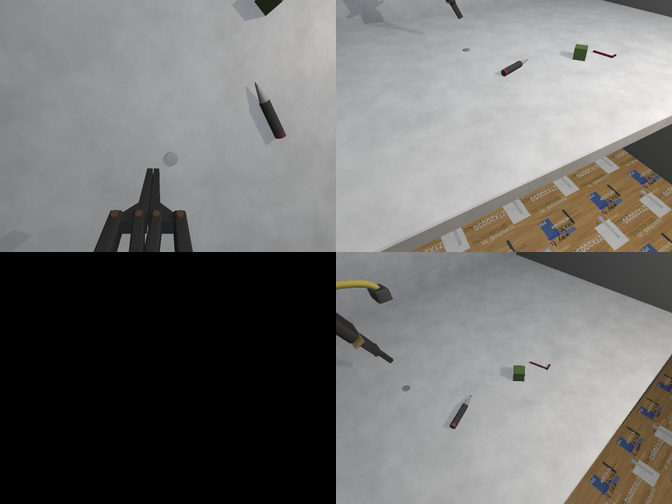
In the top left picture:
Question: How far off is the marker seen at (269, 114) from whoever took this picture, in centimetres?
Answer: 24.4cm

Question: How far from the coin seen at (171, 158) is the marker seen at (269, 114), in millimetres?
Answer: 171mm

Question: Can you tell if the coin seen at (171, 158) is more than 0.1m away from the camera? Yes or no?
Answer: Yes

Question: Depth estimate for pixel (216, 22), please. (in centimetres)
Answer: 24.3cm

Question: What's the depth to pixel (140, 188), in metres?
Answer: 0.214m

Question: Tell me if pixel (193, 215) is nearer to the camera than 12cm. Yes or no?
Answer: No

